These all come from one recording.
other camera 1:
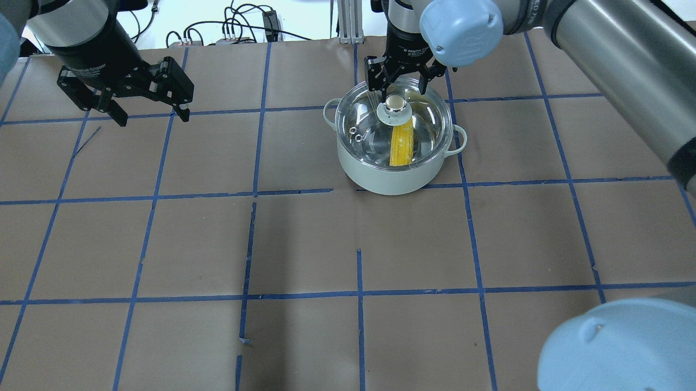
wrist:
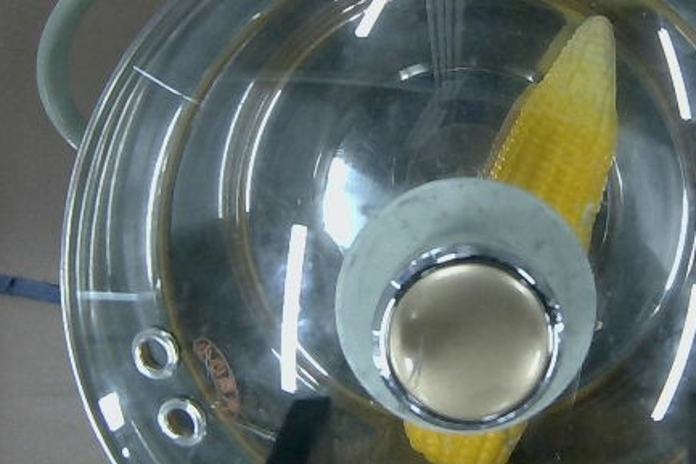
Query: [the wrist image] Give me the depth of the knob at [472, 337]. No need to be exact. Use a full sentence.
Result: The knob at [472, 337] sits 7 in from the camera.
